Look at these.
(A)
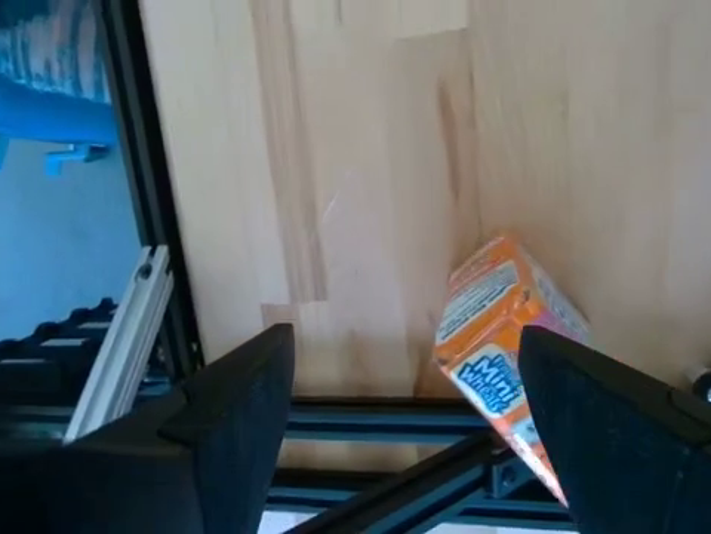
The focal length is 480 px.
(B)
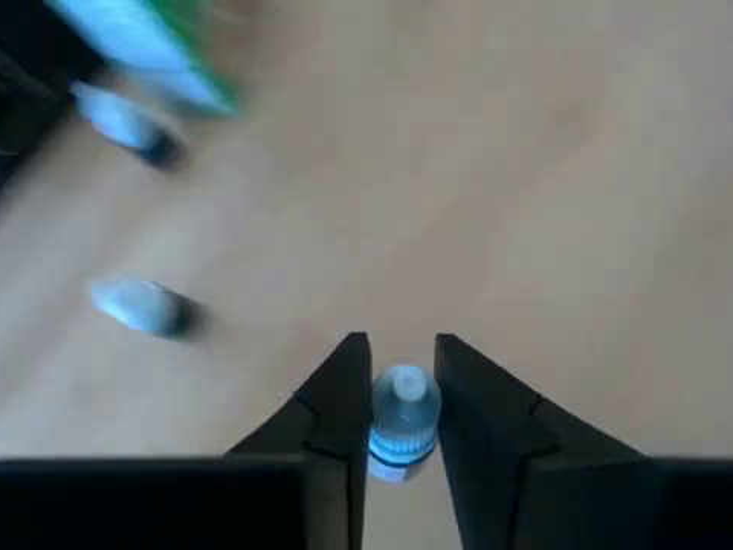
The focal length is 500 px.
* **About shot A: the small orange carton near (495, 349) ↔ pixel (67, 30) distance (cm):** 54.8
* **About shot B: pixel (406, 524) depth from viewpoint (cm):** 16.6
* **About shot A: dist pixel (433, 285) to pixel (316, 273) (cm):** 7.1
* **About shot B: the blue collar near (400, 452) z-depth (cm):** 9.2
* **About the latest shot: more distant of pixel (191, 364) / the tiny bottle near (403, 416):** pixel (191, 364)
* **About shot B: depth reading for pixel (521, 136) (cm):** 19.8
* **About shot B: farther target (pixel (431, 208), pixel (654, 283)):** pixel (431, 208)
